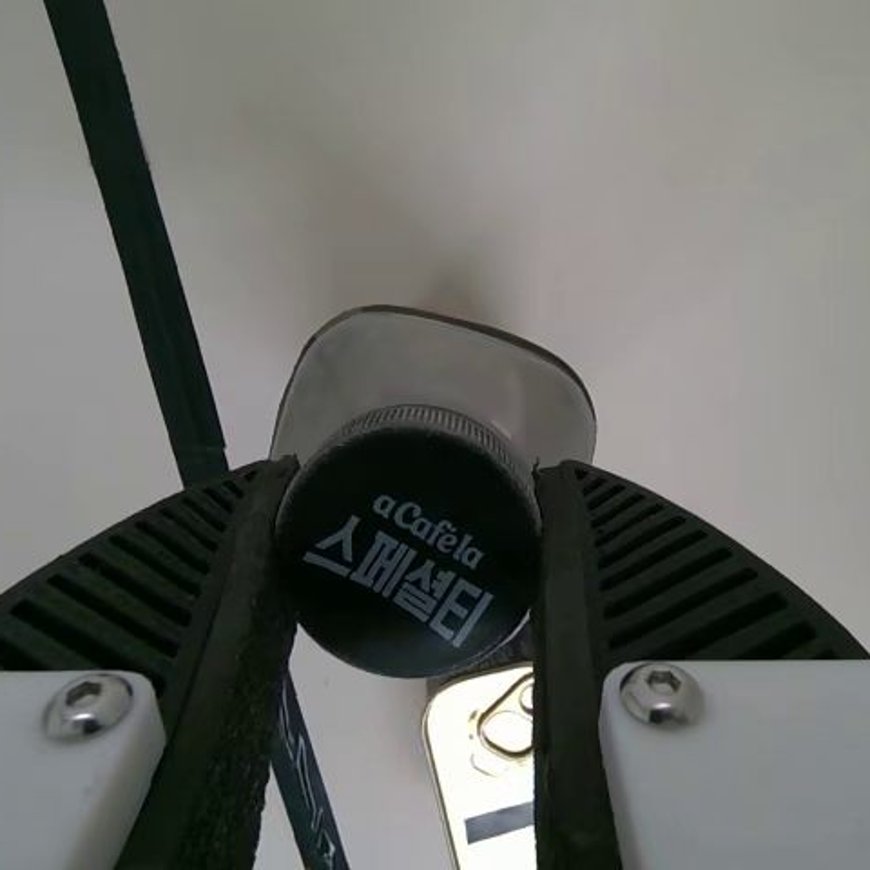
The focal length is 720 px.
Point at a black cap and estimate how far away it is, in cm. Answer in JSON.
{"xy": [408, 524], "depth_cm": 9.6}
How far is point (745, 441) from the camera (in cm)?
27.8
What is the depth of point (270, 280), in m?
0.257
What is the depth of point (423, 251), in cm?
25.8
